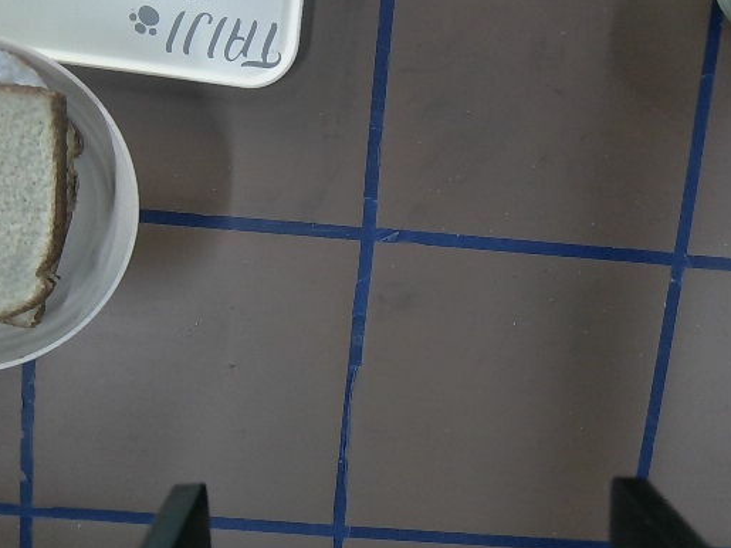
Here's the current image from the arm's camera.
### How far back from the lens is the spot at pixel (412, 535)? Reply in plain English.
In camera coordinates, the spot at pixel (412, 535) has a depth of 53.7 cm.

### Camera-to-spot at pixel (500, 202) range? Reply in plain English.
The distance from the camera to the spot at pixel (500, 202) is 49.4 cm.

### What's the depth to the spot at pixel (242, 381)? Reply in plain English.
The spot at pixel (242, 381) appears at a camera distance of 50.8 cm.

